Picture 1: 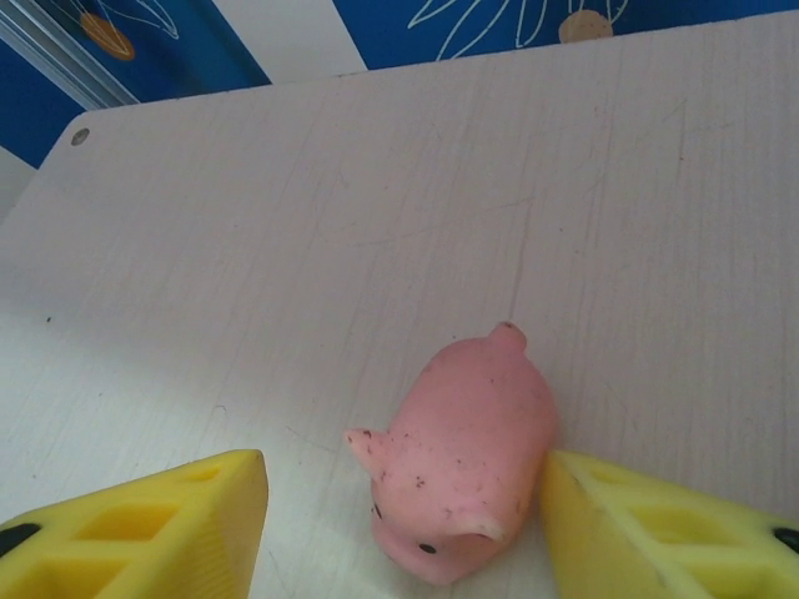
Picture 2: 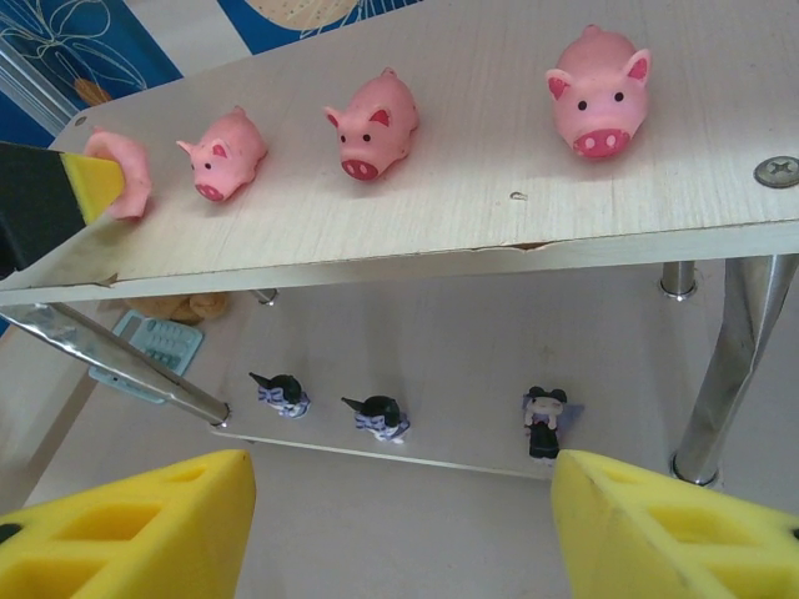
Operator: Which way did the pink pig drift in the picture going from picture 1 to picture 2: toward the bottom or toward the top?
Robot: toward the top
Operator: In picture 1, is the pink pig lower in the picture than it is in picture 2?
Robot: yes
